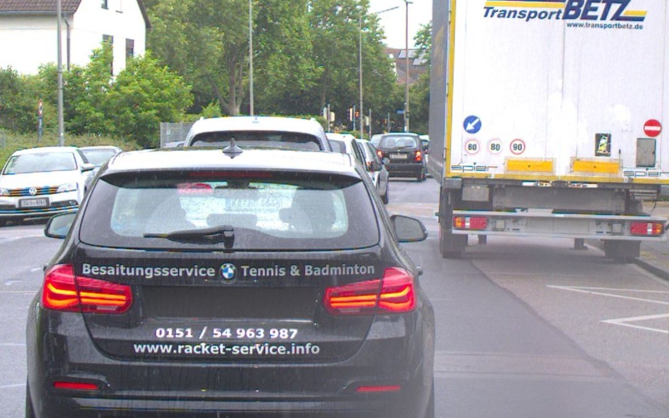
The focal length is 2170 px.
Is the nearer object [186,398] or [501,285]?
[186,398]

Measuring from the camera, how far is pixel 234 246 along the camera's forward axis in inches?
340

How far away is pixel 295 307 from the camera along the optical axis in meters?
8.66

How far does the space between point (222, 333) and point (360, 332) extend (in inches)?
21.7

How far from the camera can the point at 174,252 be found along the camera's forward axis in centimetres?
864

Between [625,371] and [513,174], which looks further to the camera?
[513,174]

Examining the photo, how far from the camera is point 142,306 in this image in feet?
28.4

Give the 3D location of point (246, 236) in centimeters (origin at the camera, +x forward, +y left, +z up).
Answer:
(924, 37, -11)

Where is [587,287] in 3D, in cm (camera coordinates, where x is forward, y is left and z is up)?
(2215, -256, -78)

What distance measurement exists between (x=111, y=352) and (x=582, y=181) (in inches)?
617

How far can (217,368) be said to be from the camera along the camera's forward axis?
28.2ft

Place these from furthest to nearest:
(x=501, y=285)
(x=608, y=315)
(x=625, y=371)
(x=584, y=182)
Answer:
(x=584, y=182) > (x=501, y=285) > (x=608, y=315) > (x=625, y=371)

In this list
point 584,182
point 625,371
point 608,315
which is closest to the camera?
point 625,371

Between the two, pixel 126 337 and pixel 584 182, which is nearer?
pixel 126 337

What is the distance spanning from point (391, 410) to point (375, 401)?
0.25 ft

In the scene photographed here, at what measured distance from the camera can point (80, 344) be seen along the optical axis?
8.61 metres

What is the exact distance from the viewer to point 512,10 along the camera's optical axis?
23.7 metres

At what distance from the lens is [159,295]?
8597 millimetres

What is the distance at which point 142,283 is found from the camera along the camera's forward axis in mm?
8595

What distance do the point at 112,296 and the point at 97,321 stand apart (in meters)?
0.12

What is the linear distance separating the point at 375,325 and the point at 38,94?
70.8 metres

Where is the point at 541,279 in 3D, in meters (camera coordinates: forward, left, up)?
(23.45, -2.22, -0.75)

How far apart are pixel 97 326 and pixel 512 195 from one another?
15.6 m
